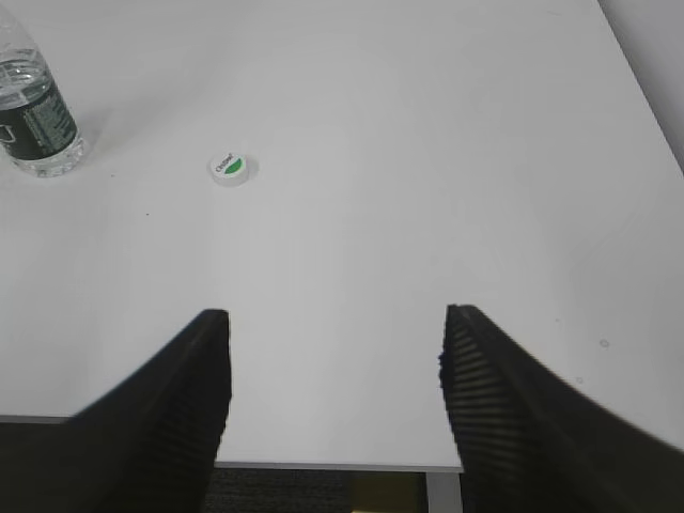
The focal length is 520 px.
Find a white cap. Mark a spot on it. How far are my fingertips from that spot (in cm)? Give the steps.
Where the fingertips would meet: at (339, 346), depth ≈ 12.1 cm
White cap: at (229, 170), depth ≈ 44.7 cm
Forward = object depth - fingertip depth = 44.7 - 12.1 = 32.6 cm
Right of the fingertips ≈ -9.7 cm
Down from the fingertips ≈ -8.2 cm
Distance = √(forward² + right² + down²) = √(32.6² + (-9.7)² + (-8.2)²) = 35.0 cm
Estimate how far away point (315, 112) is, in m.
0.512
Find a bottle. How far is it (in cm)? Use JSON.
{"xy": [41, 139], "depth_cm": 40.3}
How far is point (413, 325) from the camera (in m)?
0.383
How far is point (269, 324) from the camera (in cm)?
37.7
